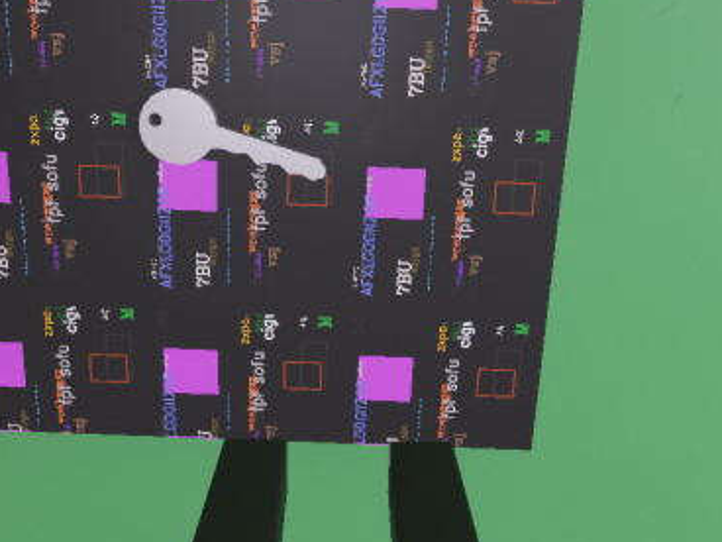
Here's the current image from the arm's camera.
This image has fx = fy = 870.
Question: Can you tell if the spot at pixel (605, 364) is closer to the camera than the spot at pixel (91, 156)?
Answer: no

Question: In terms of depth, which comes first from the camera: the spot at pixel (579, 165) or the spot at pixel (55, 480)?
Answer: spot at pixel (579, 165)

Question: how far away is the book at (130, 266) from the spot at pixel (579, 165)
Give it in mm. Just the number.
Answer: 142

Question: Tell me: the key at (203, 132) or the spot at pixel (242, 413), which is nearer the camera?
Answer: key at (203, 132)

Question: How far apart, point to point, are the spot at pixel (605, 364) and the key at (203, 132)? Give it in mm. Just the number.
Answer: 153

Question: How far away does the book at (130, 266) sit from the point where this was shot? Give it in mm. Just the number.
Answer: 265

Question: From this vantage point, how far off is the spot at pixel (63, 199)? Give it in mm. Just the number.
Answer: 257

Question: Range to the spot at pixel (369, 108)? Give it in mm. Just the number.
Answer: 247

